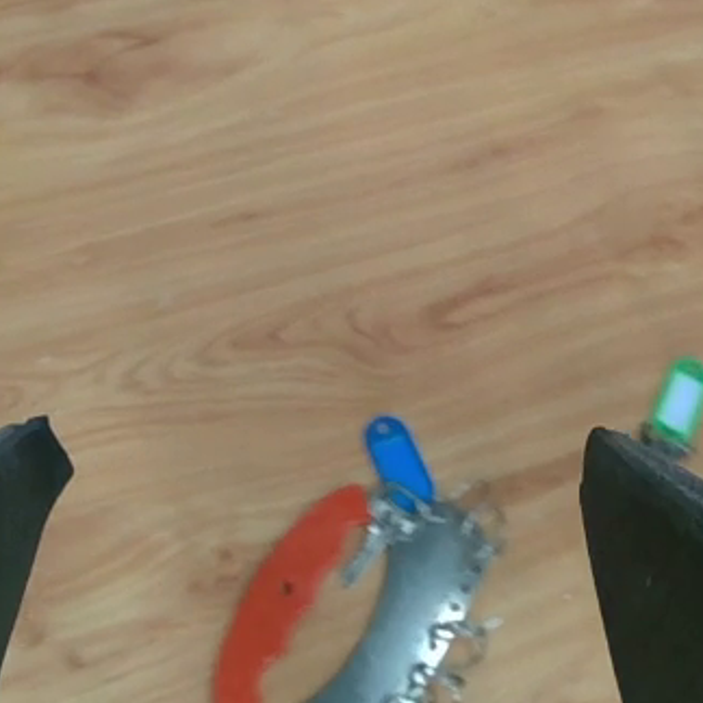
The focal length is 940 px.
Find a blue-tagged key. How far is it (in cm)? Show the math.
Location: (406, 487)
Endpoints: (378, 420), (415, 507)
Size in pixels = sqrt((415 - 378)^2 + (507 - 420)^2) = 95 px
Physical size ≈ 4.5 cm
Distance from the camera = focal length * physical size / size in pixels = 940 * 4.5 / 95 = 44.5 cm
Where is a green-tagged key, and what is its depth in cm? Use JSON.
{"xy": [682, 402], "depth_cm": 46.8}
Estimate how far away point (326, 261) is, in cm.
48.4
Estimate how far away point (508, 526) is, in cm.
44.2
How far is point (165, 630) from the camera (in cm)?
41.0
